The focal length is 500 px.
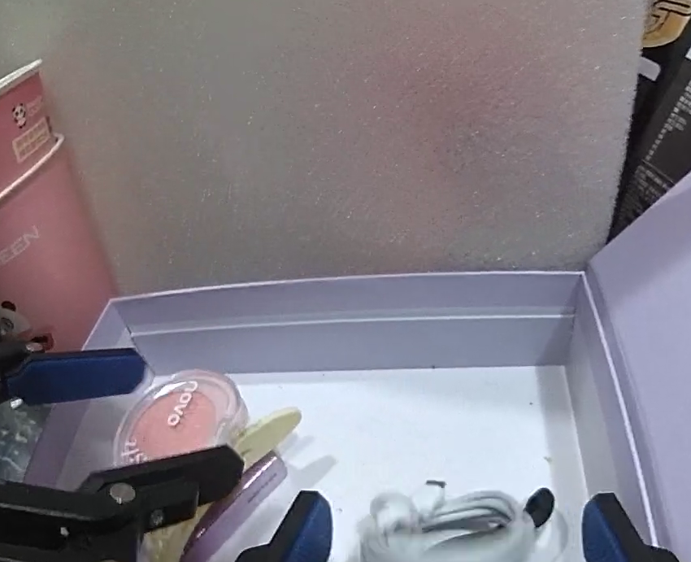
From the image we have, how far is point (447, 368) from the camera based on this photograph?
0.742ft

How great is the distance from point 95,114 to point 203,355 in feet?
0.43

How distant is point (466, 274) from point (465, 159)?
4.7cm

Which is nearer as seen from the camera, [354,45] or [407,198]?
[354,45]

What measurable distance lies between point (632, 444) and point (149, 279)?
0.24m

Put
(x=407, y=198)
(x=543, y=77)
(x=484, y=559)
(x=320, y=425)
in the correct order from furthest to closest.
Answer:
(x=320, y=425) > (x=407, y=198) > (x=543, y=77) > (x=484, y=559)

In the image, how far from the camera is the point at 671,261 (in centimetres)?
13.7

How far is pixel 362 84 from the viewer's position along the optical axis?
166 millimetres

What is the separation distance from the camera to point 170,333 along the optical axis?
0.24 metres

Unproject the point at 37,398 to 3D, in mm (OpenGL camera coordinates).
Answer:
(-116, -36, -157)

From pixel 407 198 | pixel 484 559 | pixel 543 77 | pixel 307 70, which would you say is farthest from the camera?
pixel 407 198

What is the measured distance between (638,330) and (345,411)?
131 mm

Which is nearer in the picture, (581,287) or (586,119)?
(586,119)

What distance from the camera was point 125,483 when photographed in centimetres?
10.9

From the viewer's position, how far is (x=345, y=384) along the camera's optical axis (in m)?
0.23

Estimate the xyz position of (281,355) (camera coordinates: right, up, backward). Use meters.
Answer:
(-0.031, -0.034, -0.236)

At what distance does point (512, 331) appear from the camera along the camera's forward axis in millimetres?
208

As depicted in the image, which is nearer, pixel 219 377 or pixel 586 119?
pixel 586 119

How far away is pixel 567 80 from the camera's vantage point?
143mm

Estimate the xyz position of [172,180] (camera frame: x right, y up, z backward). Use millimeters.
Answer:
(-80, 47, -219)

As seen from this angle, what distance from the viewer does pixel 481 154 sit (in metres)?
0.17

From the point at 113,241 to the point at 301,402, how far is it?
0.452 ft

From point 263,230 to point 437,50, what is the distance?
108 mm
